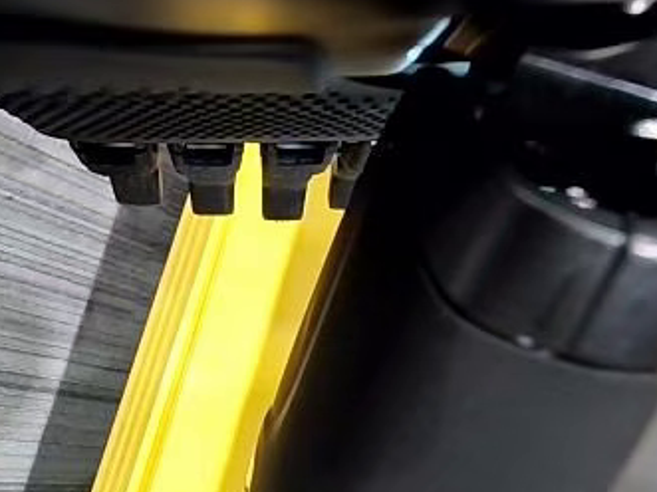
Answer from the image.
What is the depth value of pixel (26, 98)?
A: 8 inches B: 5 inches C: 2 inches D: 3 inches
D: 3 inches
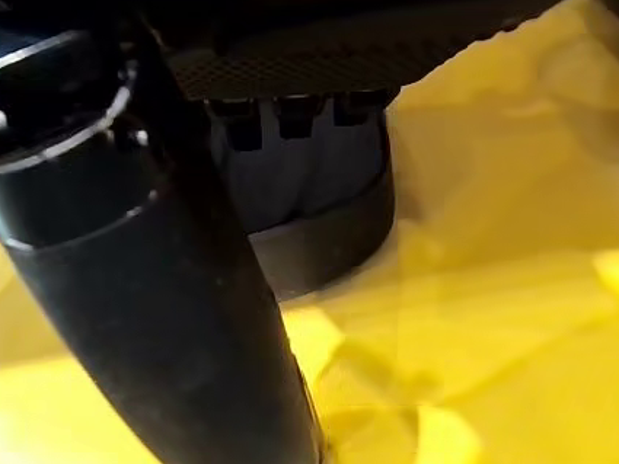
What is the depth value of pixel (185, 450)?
3 inches
